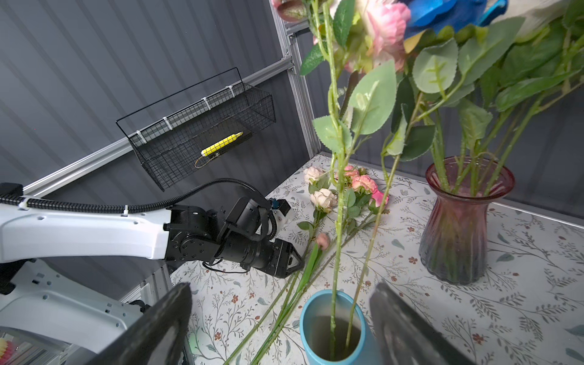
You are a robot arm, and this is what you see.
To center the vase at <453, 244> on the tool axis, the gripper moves 11.0 inches to the right and 6.0 inches down.
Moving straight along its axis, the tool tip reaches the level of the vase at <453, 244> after 7.7 inches.
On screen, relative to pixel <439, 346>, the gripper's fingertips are higher.
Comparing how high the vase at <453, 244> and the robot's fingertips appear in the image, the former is higher.
